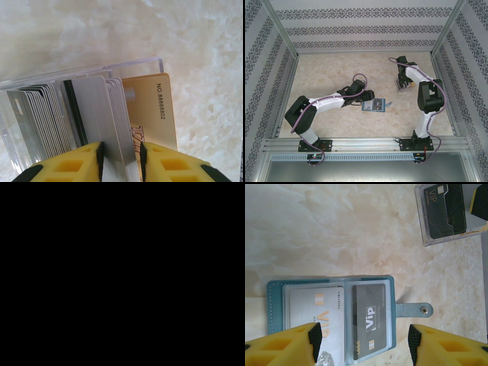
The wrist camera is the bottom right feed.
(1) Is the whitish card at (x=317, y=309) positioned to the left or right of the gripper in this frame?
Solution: left
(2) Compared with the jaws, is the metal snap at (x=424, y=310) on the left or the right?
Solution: right
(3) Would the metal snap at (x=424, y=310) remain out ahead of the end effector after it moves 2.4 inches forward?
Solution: yes
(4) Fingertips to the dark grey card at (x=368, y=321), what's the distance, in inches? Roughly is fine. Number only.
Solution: 4
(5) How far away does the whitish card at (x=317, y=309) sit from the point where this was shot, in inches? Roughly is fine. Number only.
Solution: 6
